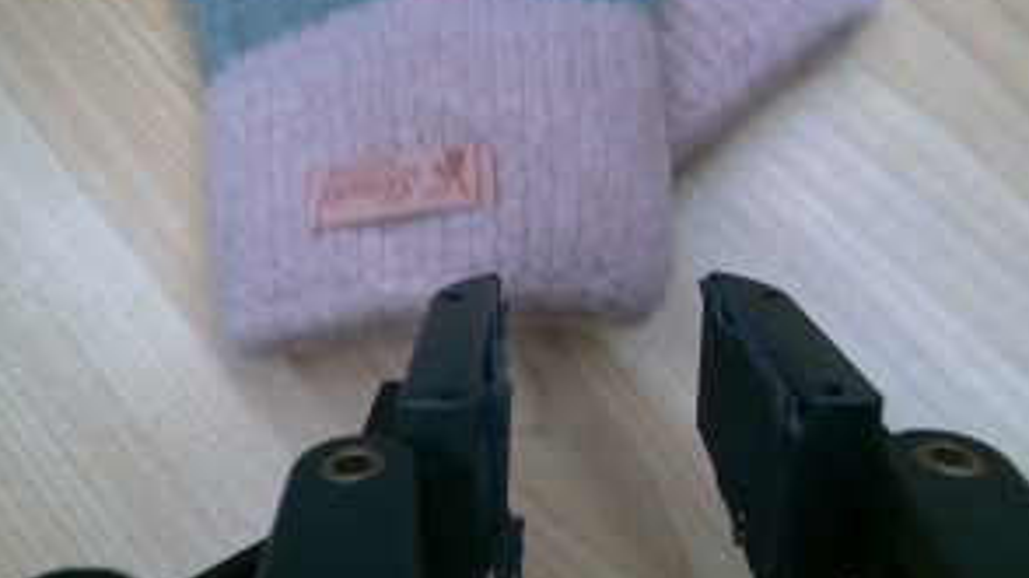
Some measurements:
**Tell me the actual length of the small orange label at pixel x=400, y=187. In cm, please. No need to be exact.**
3 centimetres.

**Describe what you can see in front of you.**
A soft knitted item, mostly pinkish-purple with a blue-green section, lies on a pale wood-grain surface. A small orange-brown patch with dark markings is attached near its edge. Two black gripper jaws reach in from the bottom of the view.

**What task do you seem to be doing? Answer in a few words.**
Probably picking up a knitted item

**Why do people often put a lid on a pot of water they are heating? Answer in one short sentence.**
A lid keeps heat in, so the water boils sooner.

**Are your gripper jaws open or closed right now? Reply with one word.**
Open

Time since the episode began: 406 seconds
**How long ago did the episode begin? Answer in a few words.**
406 seconds ago

